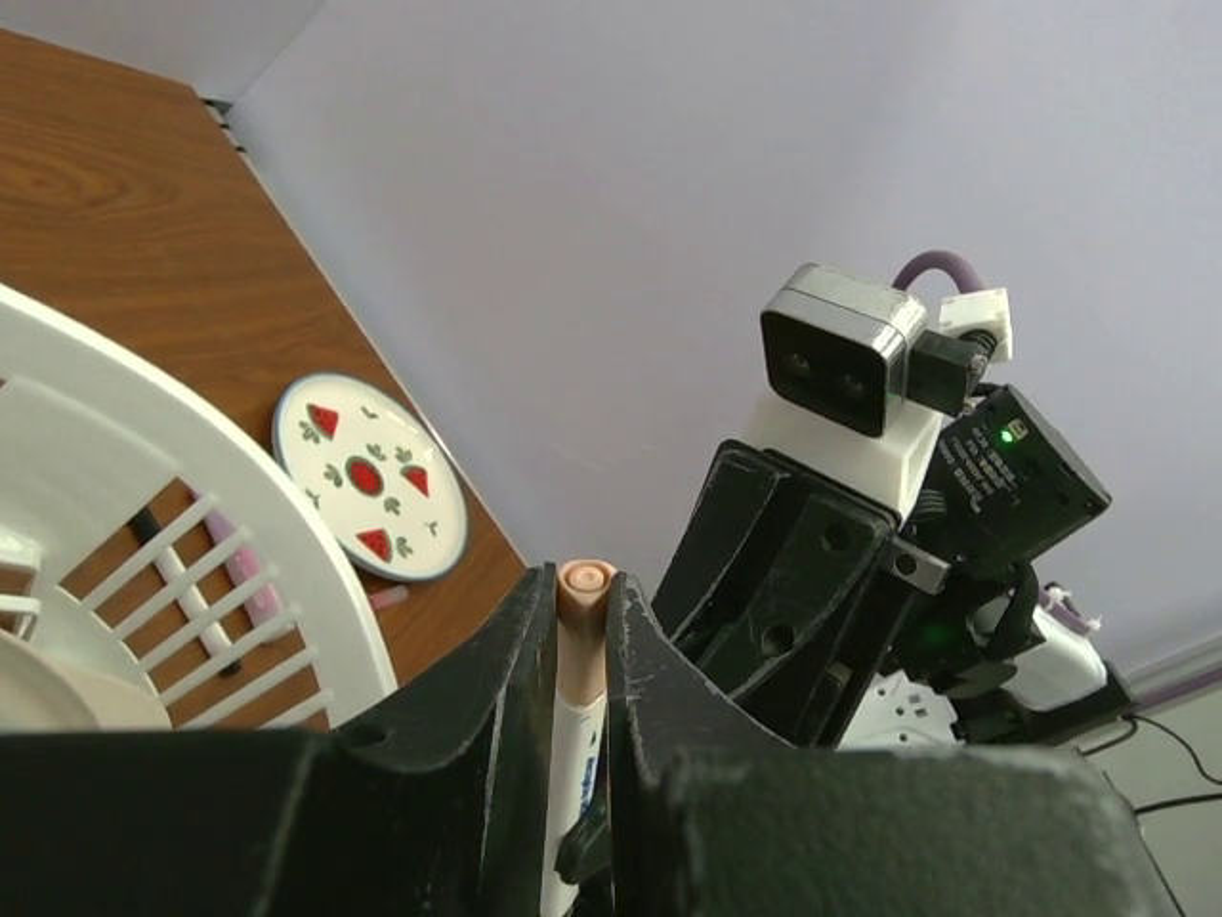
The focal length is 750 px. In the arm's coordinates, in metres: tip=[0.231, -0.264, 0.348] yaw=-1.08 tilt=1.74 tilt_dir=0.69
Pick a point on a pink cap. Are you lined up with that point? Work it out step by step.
Pink cap: at (583, 612)
Spot straight below the gripper: (582, 587)
Gap right in the picture: about 0.000 m
Gap up in the picture: about -0.009 m
Picture right, in the arm's axes = (cos(yaw), sin(yaw)) = (cos(-1.08), sin(-1.08)) = (0.471, -0.882)
Picture up, in the arm's axes = (-sin(yaw), cos(yaw)) = (0.882, 0.471)
Move = gap right * picture right + gap up * picture up = 0.000 * (0.471, -0.882) + (-0.009) * (0.882, 0.471) = (-0.008, -0.004) m
Target = tip + move = (0.231, -0.264) + (-0.008, -0.004) = (0.223, -0.268) m
Length of the move = sqrt((-0.008)^2 + (-0.004)^2) = 0.009 m
Lined up (within 0.02 m)? 0.009 < 0.02, so yes
